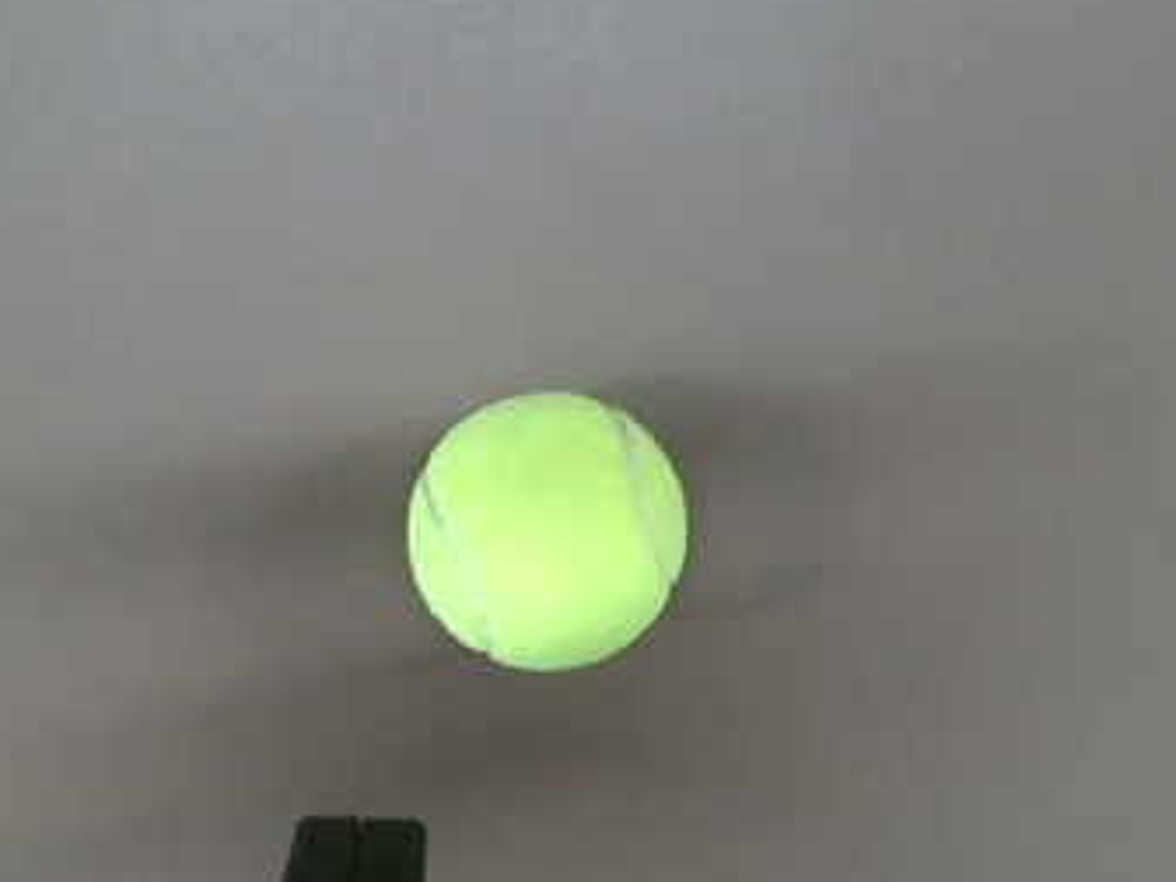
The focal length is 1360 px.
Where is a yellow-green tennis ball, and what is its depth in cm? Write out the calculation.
Position in the image: (551, 509)
Edge pixels: (547, 393), (547, 670)
Size in the image = 670 - 393 = 277 px
Real size ≈ 6.2 cm
Distance from the camera = focal length × real size / size in the image = 1360 × 6.2 / 277 = 30.4 cm
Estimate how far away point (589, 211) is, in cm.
32.9
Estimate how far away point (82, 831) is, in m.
0.357
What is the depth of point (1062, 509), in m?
0.339
